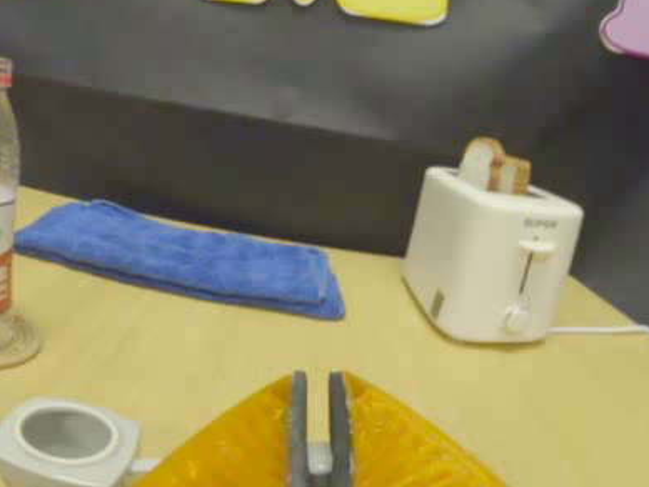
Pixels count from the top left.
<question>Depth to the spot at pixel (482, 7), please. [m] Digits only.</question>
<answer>0.621</answer>
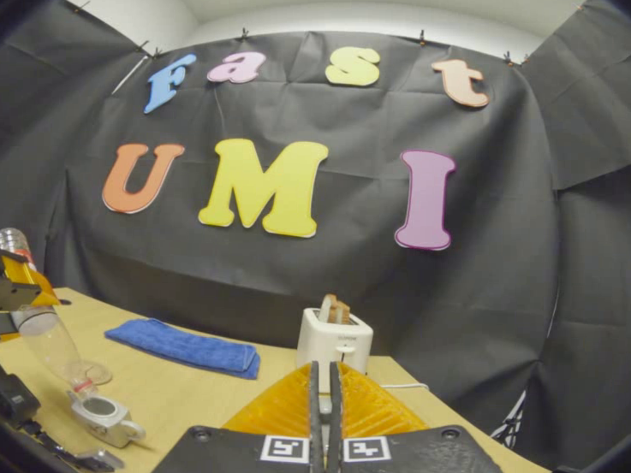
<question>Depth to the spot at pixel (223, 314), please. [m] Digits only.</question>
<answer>0.717</answer>
